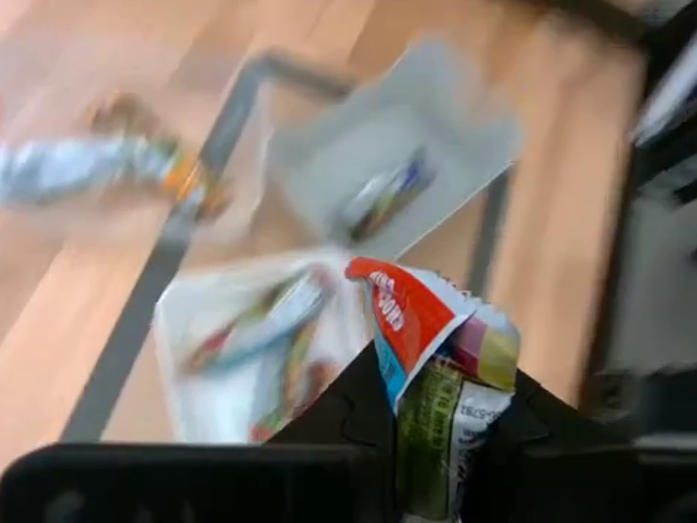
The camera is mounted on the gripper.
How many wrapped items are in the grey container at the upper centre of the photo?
One item
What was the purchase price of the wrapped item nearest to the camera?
The purchase price cannot be determined from the photo.
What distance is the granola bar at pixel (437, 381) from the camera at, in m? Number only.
0.070
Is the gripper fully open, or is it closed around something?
The gripper is closed around a colourful wrapped item.
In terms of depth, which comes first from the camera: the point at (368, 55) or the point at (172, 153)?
point at (172, 153)
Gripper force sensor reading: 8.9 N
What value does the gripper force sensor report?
The gripper force sensor reports 8.9 N.
